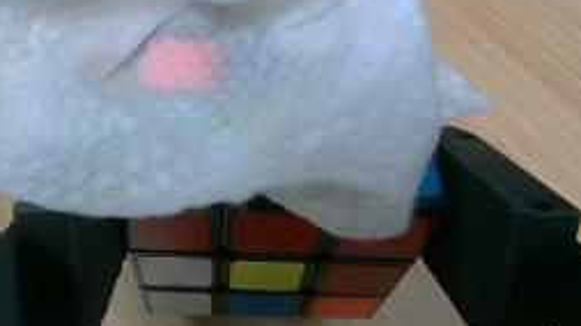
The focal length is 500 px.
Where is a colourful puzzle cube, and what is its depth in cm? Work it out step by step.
Pixel: (267, 274)
Opposite edges: (141, 290), (430, 235)
Size in the image = sqrt((430 - 141)^2 + (290 - 235)^2) = 294 px
Actual size ≈ 5.5 cm
Distance from the camera = focal length * actual size / size in the image = 500 * 5.5 / 294 = 9.4 cm
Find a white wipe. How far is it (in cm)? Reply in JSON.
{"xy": [194, 115], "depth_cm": 7.1}
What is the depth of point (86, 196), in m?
0.07
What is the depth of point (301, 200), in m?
0.07
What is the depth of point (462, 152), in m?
0.08
